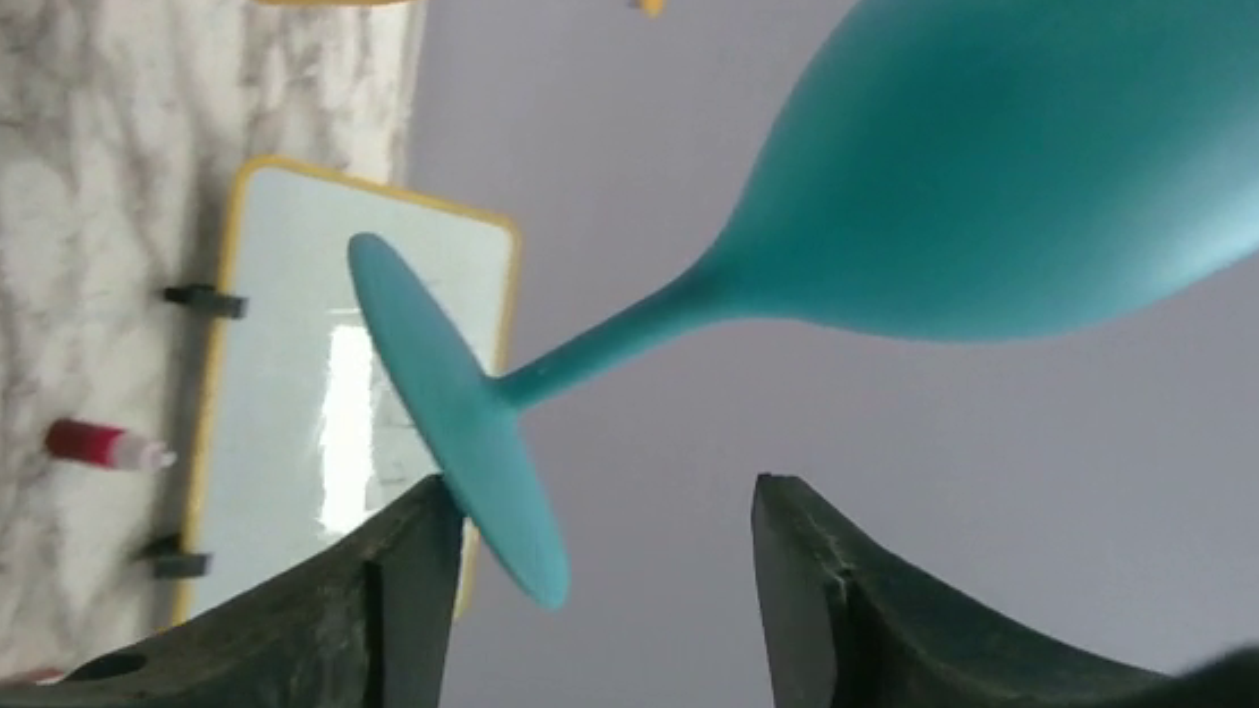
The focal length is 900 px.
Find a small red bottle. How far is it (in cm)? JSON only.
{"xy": [96, 445], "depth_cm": 41.7}
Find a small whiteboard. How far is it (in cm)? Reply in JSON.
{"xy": [309, 441], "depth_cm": 55.0}
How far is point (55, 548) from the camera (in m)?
0.435
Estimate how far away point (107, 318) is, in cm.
44.9
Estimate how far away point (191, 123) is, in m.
0.491
